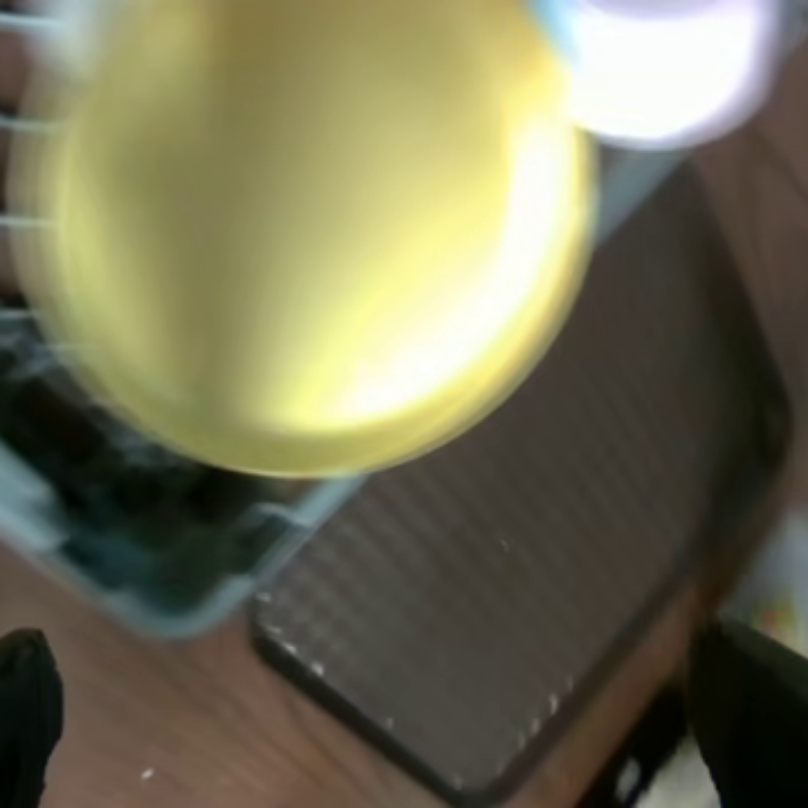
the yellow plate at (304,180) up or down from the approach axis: up
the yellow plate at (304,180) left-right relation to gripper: left
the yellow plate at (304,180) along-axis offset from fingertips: 189 millimeters
